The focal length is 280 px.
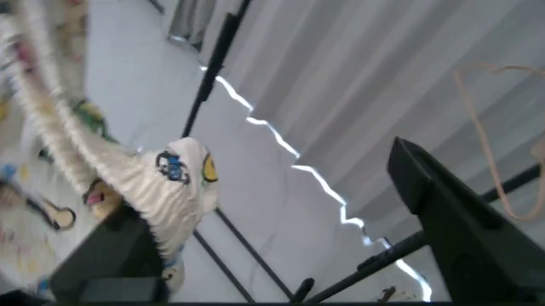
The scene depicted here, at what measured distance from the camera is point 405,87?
3.972 feet

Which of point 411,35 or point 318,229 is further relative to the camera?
point 318,229

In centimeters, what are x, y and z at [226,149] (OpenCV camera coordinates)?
(-23.5, -1.5, 145.6)

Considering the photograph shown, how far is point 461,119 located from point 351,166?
56.4 centimetres

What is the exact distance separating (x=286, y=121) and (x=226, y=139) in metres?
0.395

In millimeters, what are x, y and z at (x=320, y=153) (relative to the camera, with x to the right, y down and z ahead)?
(289, 8, 1587)

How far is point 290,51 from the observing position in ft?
4.794

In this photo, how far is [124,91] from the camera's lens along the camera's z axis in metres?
1.376

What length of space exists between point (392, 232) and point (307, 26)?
1.158 m

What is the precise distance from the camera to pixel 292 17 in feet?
4.623

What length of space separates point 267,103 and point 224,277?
1.011m

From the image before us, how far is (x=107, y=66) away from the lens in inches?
56.29

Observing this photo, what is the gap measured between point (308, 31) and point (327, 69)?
20.9 centimetres

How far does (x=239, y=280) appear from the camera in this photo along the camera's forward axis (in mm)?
1036

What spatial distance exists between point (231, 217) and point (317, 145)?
645 mm

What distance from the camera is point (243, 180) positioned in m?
1.379

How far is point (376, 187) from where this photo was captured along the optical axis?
1420mm

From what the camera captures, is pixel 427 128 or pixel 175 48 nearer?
pixel 427 128

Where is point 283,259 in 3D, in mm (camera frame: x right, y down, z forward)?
(59, 469, 1191)

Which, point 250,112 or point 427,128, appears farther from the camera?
point 250,112

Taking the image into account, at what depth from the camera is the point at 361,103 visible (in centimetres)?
135.2
